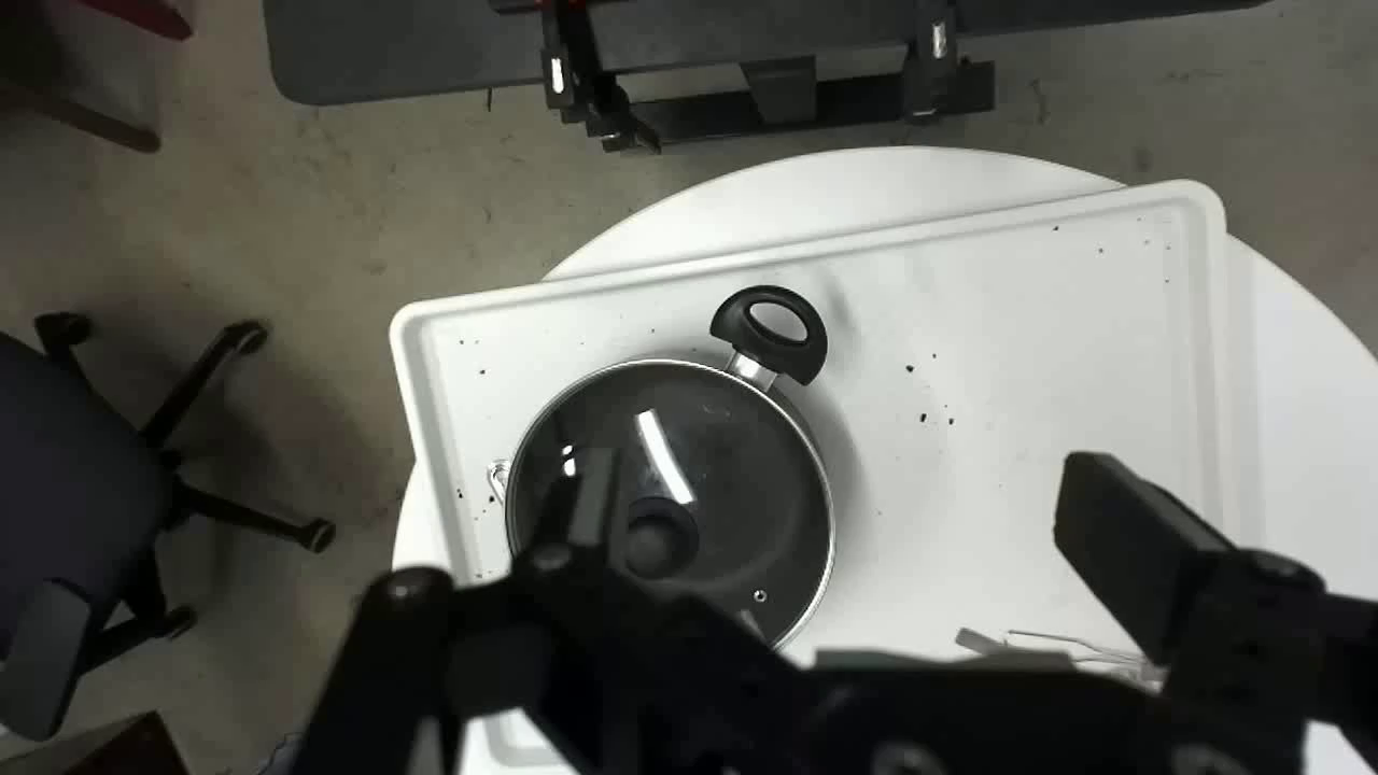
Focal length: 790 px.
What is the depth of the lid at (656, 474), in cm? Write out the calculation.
Physical span ≈ 25.1 cm
Edges: (529, 430), (831, 536)
Span in pixels = sqrt((831 - 529)^2 + (536 - 430)^2) = 320 px
Depth = focal length * physical span / span in pixels = 790 * 25.1 / 320 = 62.0 cm
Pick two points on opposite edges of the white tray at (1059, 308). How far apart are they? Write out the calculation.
Physical span ≈ 35.6 cm
Edges: (809, 242), (874, 648)
Span in pixels = sqrt((874 - 809)^2 + (648 - 242)^2) = 411 px
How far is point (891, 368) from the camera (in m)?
0.639
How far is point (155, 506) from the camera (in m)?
1.274
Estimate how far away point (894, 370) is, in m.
0.639
